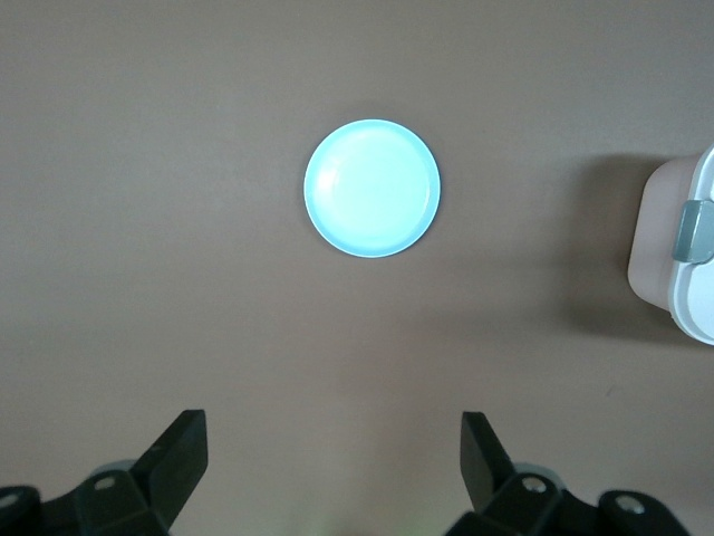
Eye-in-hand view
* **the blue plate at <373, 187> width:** 18.5 centimeters
